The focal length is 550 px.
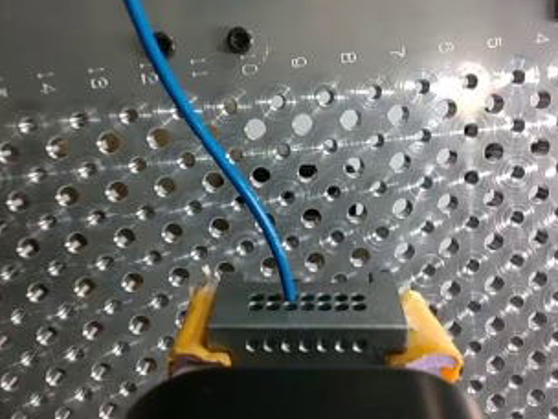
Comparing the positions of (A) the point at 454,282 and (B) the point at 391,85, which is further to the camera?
(A) the point at 454,282

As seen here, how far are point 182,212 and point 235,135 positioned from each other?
0.040 meters

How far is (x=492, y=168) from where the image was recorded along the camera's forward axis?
0.778 ft

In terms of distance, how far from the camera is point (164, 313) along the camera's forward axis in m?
0.246

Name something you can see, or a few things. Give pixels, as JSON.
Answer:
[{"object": "connector", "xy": [307, 318]}]

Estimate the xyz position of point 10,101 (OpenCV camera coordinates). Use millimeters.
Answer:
(-106, -42, 226)

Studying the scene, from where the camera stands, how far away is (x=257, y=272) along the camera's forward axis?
24.4cm

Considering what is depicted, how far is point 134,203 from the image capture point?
23.5cm

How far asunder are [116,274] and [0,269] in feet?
0.156

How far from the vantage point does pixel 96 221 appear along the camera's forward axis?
237 millimetres

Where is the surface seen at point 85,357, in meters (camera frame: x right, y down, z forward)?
(-0.086, 0.066, 0.249)

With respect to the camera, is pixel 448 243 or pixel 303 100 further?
pixel 448 243

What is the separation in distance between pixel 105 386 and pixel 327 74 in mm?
169

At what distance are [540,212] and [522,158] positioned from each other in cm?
2.6

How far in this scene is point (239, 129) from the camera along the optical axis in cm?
23.1

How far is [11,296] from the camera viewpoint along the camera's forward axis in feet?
0.794

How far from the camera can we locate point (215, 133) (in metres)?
0.231
